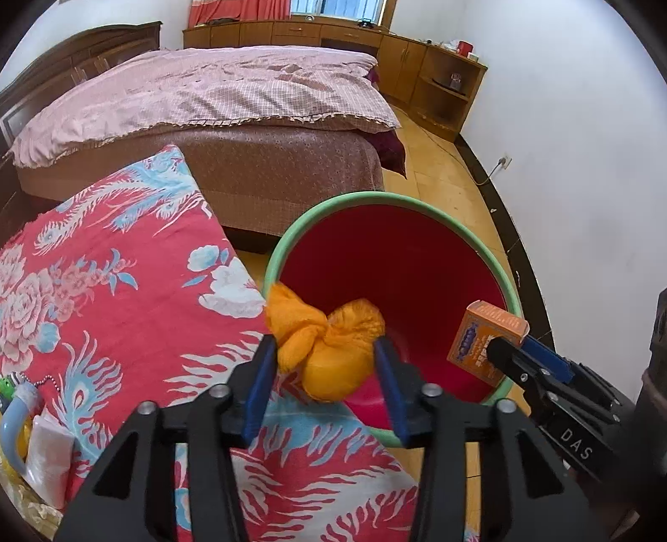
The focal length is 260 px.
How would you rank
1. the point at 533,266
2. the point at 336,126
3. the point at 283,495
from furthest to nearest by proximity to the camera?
the point at 533,266 → the point at 336,126 → the point at 283,495

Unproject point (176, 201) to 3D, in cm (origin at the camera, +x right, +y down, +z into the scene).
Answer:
(-14.4, -6.5, 20.1)

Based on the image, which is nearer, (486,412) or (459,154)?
(486,412)

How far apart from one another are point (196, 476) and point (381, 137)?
0.66 m

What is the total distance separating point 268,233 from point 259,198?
115mm

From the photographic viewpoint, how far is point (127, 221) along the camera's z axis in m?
0.18

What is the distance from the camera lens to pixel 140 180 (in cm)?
21.5

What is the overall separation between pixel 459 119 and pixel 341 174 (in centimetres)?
191.8

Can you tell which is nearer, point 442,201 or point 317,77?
point 317,77

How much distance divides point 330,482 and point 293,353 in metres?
0.07

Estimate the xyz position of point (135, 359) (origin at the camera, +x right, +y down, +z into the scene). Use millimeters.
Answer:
(-121, 54, 117)

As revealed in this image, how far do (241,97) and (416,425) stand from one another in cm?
70.6

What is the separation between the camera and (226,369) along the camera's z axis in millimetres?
128

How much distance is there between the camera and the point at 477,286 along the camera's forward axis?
0.856ft

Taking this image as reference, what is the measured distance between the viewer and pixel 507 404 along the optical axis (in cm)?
6.2

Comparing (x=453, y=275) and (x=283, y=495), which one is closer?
(x=283, y=495)

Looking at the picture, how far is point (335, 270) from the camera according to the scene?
318 millimetres

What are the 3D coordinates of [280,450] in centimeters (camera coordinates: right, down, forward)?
(-2.7, 9.1, 10.7)

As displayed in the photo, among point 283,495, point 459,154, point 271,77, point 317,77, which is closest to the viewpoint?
point 283,495

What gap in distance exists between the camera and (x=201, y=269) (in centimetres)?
16.4

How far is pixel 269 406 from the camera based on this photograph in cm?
12.0

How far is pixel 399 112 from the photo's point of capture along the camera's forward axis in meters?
2.14

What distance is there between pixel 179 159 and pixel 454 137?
7.525ft
